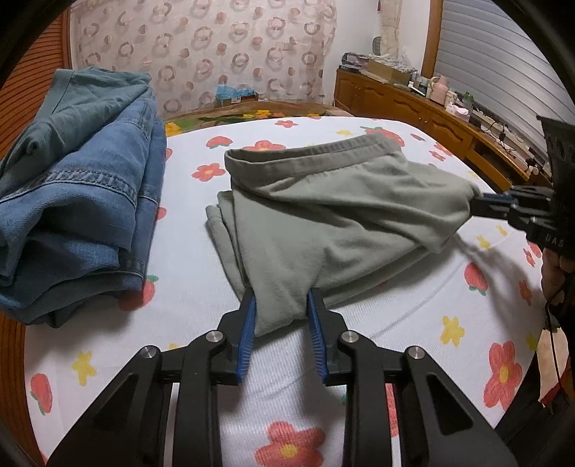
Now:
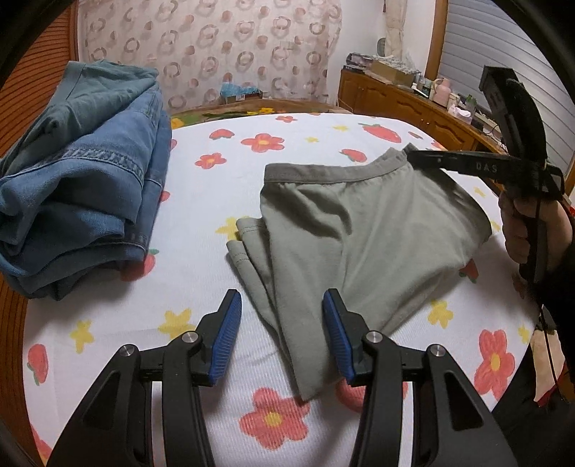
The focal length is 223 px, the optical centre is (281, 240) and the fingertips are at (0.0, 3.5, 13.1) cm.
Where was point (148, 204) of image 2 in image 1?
[143, 225]
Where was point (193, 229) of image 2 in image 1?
[193, 251]
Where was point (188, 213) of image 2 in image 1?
[187, 233]
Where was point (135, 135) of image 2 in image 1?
[125, 150]
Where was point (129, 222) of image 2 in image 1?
[123, 250]
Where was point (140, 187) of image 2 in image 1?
[133, 209]
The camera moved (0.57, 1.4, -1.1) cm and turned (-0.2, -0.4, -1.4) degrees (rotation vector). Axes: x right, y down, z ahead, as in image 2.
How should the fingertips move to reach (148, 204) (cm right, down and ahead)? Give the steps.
In image 1: (143, 225)
Lens distortion: too large to triangulate
Depth by eye ≈ 14.6 cm
Right of the camera ≈ -10.1 cm
Down from the camera ≈ -2.8 cm
From the fingertips = (right, down, depth) - fingertips = (-10.1, -2.8, 14.6) - (0.0, 3.5, 13.1) = (-10.1, -6.3, 1.5) cm
Is that point where the fingertips would close? no
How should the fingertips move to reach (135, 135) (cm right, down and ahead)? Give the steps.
In image 1: (125, 150)
Lens distortion: too large to triangulate
Depth by eye ≈ 12.1 cm
Right of the camera ≈ -10.5 cm
Down from the camera ≈ -7.6 cm
From the fingertips = (right, down, depth) - fingertips = (-10.5, -7.6, 12.1) - (0.0, 3.5, 13.1) = (-10.5, -11.1, -1.0) cm
Is that point where the fingertips would close? no
